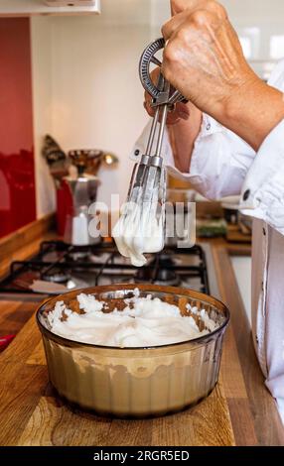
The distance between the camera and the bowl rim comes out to 982 mm.
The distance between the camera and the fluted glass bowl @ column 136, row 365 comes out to 795 mm.
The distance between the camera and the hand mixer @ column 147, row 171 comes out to 778 mm.
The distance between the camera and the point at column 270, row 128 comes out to 751 mm.
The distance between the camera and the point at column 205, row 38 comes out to 748 mm.
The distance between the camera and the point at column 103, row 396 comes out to 809 mm.
